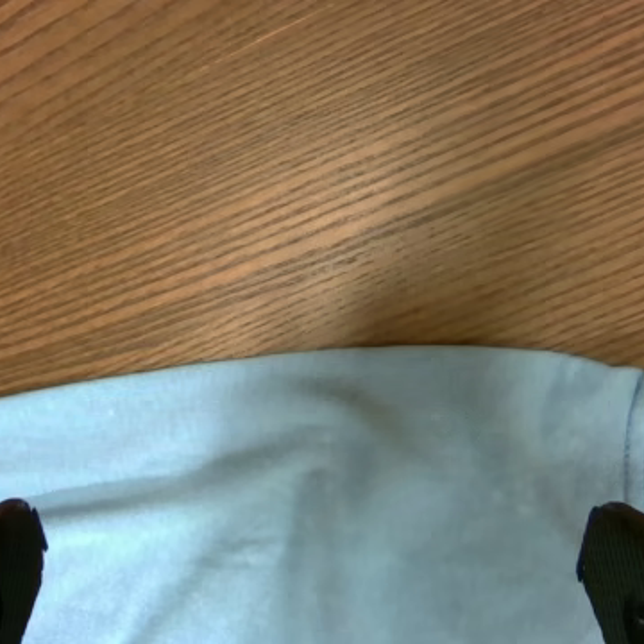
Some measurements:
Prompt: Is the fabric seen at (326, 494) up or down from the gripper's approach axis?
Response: In the gripper's frame, the vertical direction toward the fabric seen at (326, 494) is down.

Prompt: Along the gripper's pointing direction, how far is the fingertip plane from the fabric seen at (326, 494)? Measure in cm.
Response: Along the gripper's pointing direction, the fabric seen at (326, 494) lies ahead of the fingertips by 11cm.

